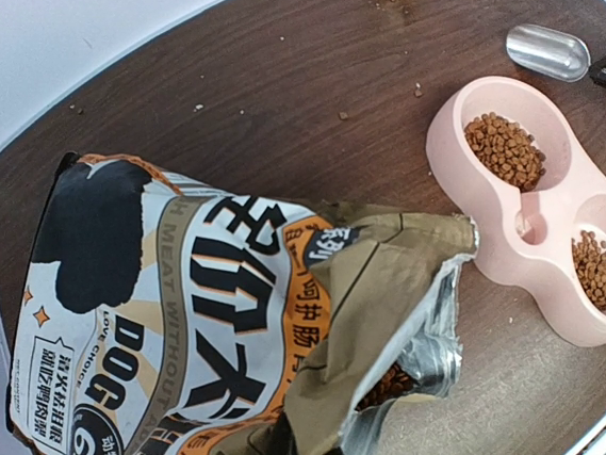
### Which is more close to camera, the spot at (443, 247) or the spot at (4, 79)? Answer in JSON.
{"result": "spot at (443, 247)"}

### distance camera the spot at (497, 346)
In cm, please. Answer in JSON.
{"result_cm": 28.0}

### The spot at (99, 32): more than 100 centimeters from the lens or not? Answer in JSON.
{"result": false}

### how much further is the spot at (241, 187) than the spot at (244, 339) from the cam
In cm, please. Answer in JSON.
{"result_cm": 21.3}

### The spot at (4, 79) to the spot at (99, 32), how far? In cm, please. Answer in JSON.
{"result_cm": 15.9}

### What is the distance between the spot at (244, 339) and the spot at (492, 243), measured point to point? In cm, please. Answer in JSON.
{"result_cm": 23.3}

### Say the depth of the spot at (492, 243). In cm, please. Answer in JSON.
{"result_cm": 27.7}

